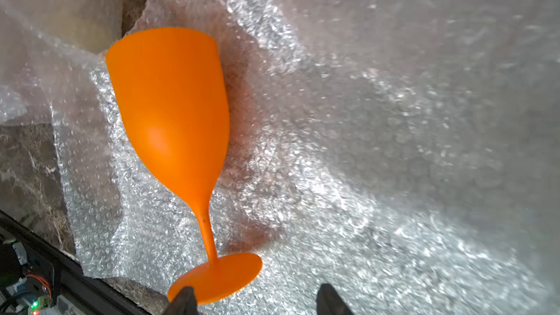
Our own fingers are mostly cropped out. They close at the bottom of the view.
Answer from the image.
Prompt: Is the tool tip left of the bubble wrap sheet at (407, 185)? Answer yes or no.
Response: Yes.

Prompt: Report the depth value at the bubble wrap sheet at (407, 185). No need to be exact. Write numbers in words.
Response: Sixteen centimetres.

